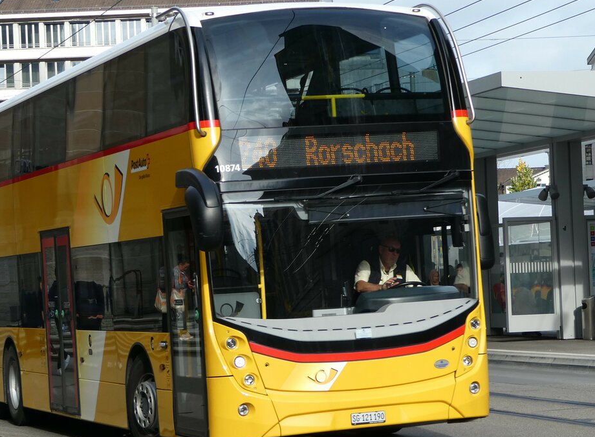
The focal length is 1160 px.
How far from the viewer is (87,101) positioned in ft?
39.1

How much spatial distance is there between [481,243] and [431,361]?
1202 mm

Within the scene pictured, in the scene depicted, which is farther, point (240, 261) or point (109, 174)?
point (109, 174)

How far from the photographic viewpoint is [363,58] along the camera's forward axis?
32.0 feet

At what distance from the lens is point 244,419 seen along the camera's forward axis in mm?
8958

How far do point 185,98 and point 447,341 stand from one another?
9.60 ft

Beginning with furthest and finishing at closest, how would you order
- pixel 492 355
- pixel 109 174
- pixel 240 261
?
pixel 492 355 → pixel 109 174 → pixel 240 261

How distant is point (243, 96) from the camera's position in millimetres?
9431

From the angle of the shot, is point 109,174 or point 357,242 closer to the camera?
point 357,242

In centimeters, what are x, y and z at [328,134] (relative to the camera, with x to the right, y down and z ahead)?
(25, -68, 951)

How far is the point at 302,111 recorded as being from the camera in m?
9.48

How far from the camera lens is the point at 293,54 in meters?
9.59

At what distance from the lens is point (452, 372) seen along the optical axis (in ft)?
31.2

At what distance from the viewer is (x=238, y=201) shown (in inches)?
362

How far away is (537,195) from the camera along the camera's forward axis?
105 feet

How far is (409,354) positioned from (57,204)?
506 cm

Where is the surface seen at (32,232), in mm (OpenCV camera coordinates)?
(-3117, 159, 13614)

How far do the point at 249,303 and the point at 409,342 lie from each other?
135cm

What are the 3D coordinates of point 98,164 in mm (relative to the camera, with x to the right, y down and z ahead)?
(-1976, -540, 11536)

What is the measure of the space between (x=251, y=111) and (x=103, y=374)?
363cm

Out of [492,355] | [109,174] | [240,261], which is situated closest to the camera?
[240,261]

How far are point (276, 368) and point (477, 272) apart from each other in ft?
6.35

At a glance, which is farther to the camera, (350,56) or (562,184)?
(562,184)
